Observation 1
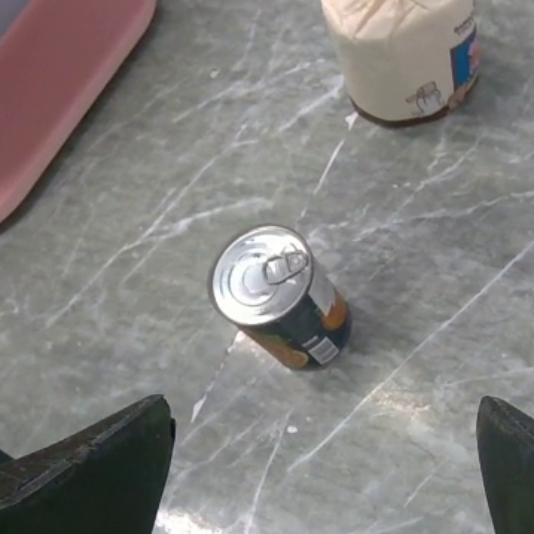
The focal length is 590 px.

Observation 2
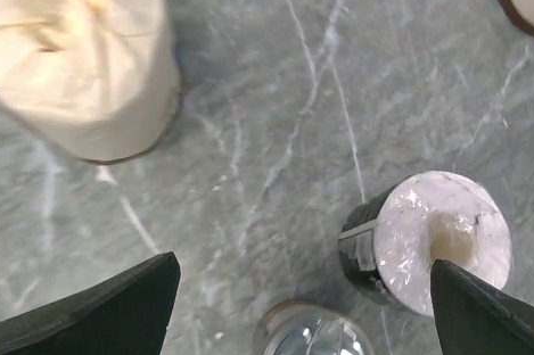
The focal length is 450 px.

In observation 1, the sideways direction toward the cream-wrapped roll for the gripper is right.
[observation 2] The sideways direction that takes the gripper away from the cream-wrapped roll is right.
